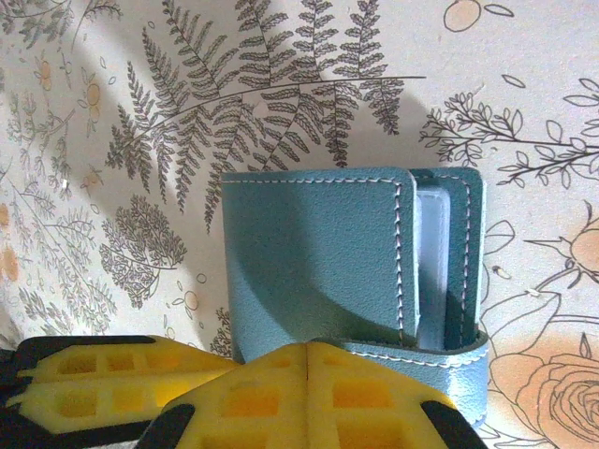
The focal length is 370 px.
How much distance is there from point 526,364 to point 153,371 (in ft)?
0.35

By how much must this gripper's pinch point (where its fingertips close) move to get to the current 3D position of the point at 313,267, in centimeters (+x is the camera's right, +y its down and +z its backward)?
(0.2, -2.4, -0.9)

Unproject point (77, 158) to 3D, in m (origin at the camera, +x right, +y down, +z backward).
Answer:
(-0.129, -0.038, -0.208)

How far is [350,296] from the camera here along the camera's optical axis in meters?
0.10

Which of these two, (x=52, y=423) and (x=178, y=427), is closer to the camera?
(x=178, y=427)

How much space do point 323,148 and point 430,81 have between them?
0.04 meters

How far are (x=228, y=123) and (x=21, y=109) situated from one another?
0.646 feet

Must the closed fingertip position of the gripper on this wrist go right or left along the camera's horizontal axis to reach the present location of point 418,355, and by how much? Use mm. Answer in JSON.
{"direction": "right", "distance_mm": 26}

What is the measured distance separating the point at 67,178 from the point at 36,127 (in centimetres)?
4.9

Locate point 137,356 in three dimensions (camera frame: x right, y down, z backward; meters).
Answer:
(-0.055, 0.044, -0.120)

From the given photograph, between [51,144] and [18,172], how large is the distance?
0.198 feet

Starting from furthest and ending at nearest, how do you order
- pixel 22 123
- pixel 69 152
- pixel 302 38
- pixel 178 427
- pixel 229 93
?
pixel 22 123, pixel 69 152, pixel 229 93, pixel 302 38, pixel 178 427

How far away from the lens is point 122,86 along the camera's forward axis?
0.17m

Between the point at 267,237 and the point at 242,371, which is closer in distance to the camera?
the point at 242,371

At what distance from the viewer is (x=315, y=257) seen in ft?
0.33

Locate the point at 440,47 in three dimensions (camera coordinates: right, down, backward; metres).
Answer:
(0.036, -0.046, -0.094)

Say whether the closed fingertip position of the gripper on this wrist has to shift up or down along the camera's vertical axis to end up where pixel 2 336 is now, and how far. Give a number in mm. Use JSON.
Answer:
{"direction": "down", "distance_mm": 64}

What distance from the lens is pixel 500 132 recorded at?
0.09 metres

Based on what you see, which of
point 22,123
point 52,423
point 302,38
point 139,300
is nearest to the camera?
point 52,423

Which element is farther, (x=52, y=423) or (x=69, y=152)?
(x=69, y=152)

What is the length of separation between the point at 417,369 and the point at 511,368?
0.03 m

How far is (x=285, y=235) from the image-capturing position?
0.350 feet

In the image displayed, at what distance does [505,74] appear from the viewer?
0.09 meters

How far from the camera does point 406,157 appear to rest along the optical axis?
10.2 centimetres

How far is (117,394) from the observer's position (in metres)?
0.10

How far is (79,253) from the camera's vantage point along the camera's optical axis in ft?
0.72

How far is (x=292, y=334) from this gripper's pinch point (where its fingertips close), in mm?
18
